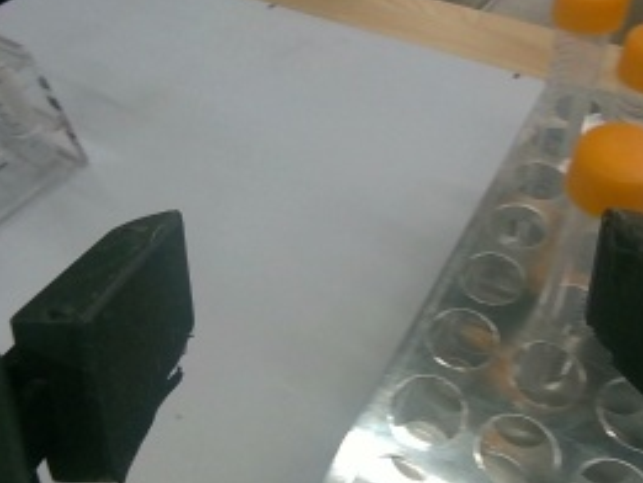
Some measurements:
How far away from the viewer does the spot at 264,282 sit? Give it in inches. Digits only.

10.1

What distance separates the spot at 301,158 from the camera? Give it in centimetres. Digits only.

30.8

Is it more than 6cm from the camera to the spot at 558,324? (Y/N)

Y

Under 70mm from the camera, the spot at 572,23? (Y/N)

N

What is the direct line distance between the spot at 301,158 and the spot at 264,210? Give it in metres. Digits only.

0.043

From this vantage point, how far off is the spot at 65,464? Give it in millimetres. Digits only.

71

